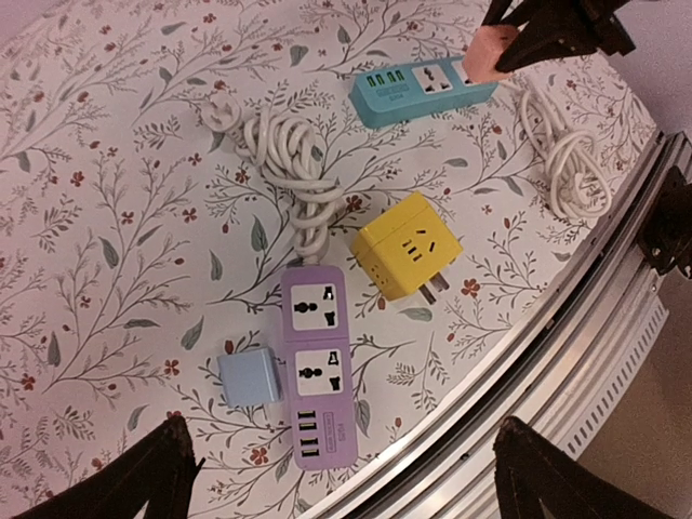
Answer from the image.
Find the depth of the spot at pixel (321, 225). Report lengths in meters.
Roughly 0.290 m.
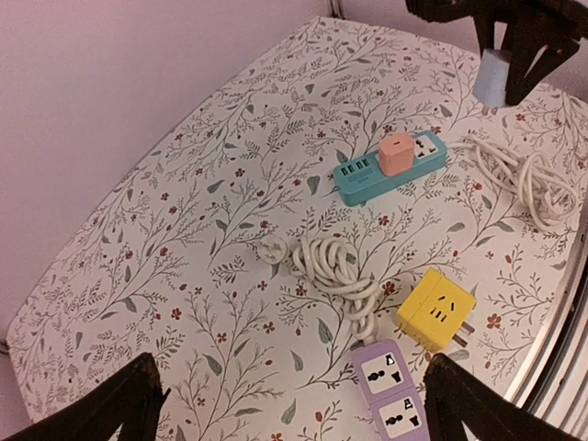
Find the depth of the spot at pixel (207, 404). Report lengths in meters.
Roughly 0.321 m.
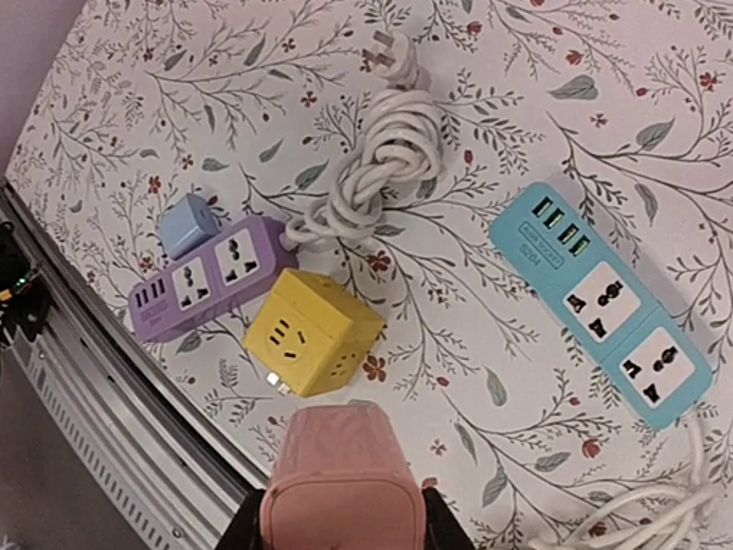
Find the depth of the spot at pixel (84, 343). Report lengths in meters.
Roughly 0.465 m.
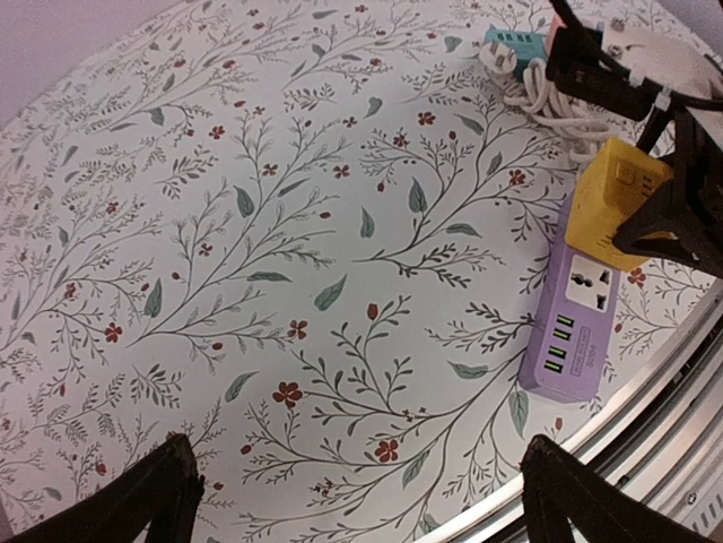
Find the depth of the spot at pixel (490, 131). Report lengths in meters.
Roughly 0.316 m.
